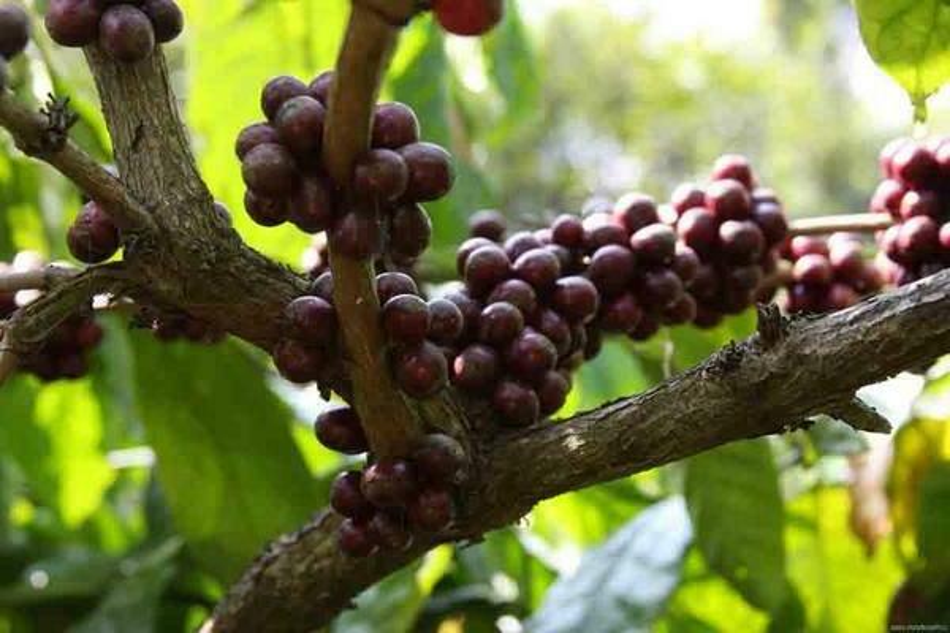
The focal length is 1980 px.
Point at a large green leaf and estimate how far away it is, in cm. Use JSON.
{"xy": [220, 448], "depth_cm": 74.3}
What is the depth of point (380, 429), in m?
0.504
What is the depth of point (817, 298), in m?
0.662
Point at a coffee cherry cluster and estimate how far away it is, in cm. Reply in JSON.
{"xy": [371, 182], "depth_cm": 44.8}
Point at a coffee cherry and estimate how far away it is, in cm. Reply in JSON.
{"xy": [92, 235], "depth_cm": 49.3}
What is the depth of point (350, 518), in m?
0.517
